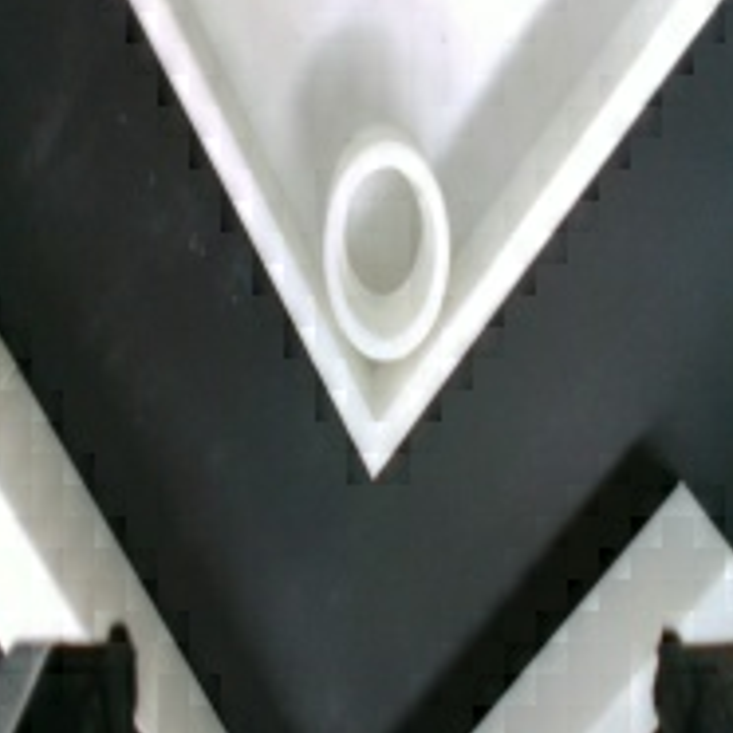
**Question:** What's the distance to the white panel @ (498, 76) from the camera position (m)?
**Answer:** Its depth is about 0.17 m.

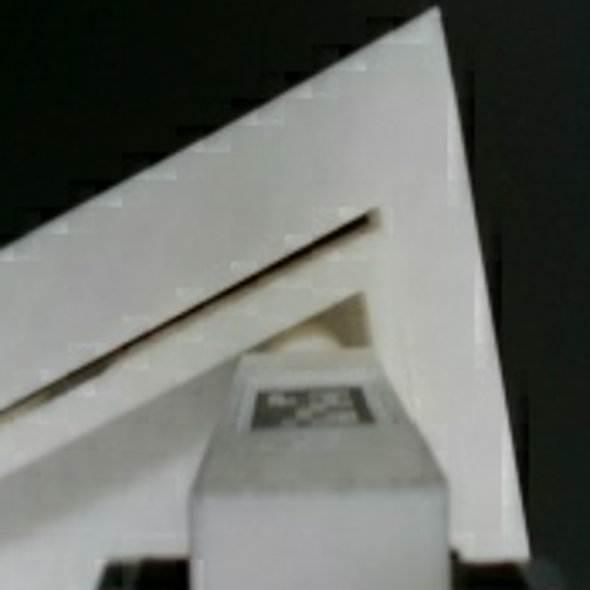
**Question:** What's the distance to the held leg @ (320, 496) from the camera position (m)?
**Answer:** Its depth is about 0.06 m.

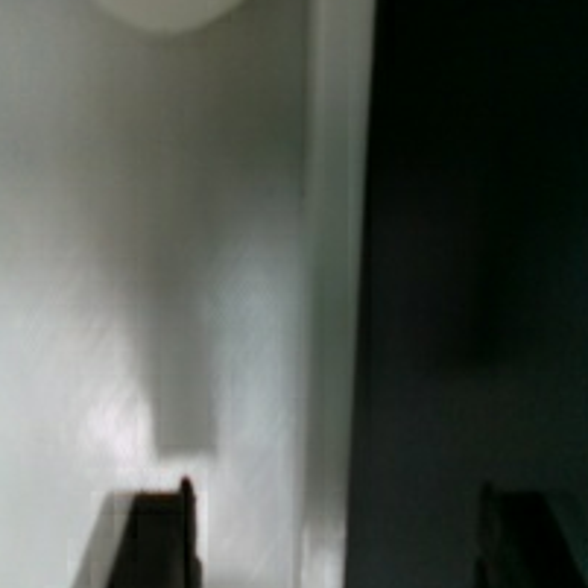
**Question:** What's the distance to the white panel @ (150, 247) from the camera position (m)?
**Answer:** Its depth is about 0.09 m.

